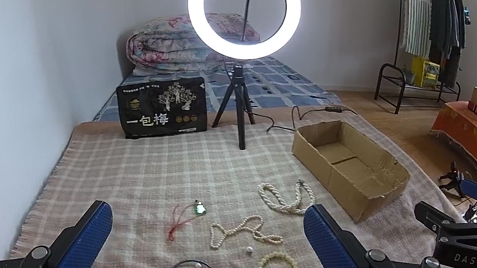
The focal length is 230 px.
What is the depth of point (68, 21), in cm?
57.6
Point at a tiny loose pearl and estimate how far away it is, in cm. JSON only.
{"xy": [249, 249], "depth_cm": 31.9}
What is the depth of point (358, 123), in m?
0.656
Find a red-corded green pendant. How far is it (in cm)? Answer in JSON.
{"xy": [188, 217], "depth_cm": 38.3}
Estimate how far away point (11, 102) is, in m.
0.348
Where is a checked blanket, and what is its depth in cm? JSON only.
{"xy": [137, 172], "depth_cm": 49.0}
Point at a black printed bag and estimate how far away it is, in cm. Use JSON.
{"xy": [163, 112], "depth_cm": 60.4}
